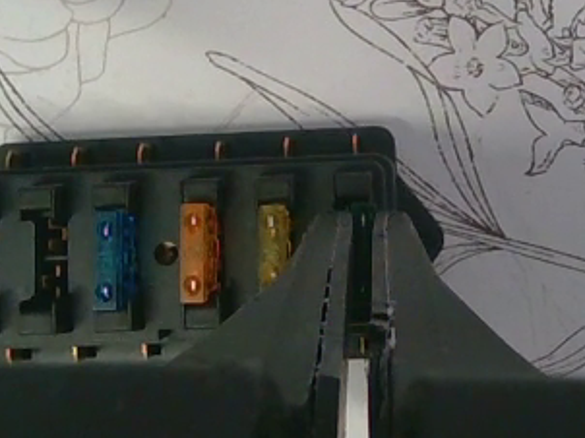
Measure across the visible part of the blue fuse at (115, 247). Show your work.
True size ≈ 2.0 cm
Opposite edges: (115, 210), (115, 311)
Size in pixels = 311 - 210 = 101 px
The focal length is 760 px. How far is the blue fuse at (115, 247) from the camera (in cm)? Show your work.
Depth = focal length × true size / size in pixels = 760 × 2.0 / 101 = 15.0 cm
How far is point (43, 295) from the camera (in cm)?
15.6
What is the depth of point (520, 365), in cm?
8.1
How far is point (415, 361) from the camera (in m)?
0.078
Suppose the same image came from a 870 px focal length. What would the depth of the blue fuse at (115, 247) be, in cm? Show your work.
Depth = focal length × true size / size in pixels = 870 × 2.0 / 101 = 17.2 cm
